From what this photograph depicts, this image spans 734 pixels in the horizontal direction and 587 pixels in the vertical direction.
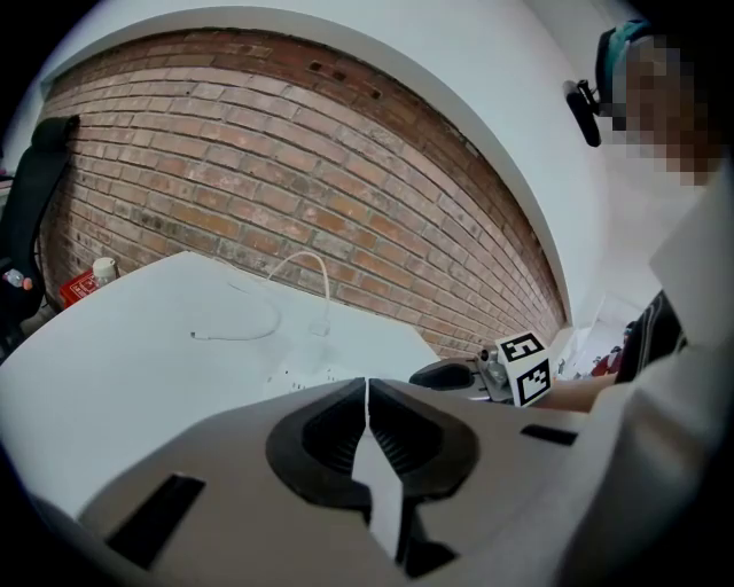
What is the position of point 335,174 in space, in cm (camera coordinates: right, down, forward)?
(-8.4, -32.0, 40.8)

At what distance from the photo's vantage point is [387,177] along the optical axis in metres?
0.445

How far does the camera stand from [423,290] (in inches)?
24.89

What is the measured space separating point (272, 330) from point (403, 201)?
1.607ft

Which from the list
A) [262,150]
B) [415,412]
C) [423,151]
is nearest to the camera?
[415,412]

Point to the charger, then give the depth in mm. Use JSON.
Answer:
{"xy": [319, 331], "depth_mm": 361}

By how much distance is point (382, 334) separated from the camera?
1.621 ft

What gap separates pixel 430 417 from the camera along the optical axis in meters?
0.060

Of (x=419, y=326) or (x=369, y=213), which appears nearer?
(x=369, y=213)

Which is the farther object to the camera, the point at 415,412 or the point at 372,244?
the point at 372,244

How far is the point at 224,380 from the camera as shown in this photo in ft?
0.539

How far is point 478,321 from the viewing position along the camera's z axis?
2.694 feet

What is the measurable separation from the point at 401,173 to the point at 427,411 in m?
0.566

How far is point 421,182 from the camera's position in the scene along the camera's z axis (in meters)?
0.474

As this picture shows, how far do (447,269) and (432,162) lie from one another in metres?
0.385

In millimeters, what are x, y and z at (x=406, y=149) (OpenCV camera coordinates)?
(119, -431, 422)

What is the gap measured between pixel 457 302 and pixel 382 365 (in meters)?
0.522

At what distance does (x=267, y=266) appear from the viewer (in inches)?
17.83
